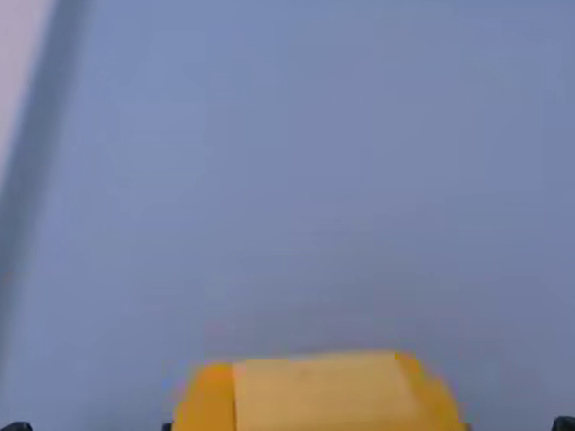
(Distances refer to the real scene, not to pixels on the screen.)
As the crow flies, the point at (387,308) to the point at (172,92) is 9 cm.
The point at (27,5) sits 18 cm from the camera.
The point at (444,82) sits 18 cm from the camera.
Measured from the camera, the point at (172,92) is 17 cm away.
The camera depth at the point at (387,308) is 14 cm.
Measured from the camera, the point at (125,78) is 17 cm away.
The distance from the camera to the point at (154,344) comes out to 13 cm.
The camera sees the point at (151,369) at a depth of 13 cm.
